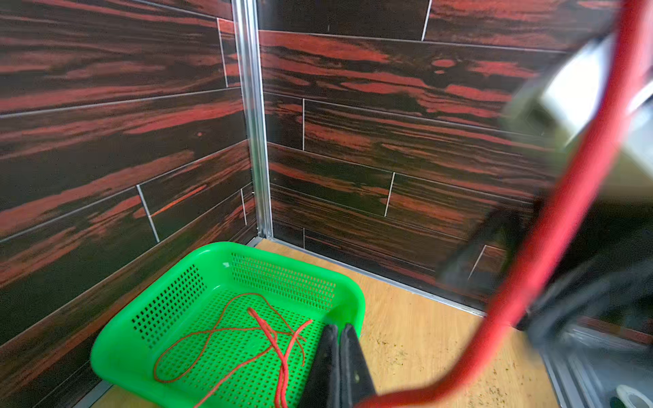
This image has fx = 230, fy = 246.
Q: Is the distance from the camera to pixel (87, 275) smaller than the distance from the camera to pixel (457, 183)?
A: yes
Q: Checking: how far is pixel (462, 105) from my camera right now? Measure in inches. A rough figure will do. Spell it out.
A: sixteen inches
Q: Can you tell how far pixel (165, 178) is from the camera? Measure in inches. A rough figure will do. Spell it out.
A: sixteen inches
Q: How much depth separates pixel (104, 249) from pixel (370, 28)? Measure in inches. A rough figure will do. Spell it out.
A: three inches
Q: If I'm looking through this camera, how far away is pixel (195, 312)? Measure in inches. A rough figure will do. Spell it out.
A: eighteen inches
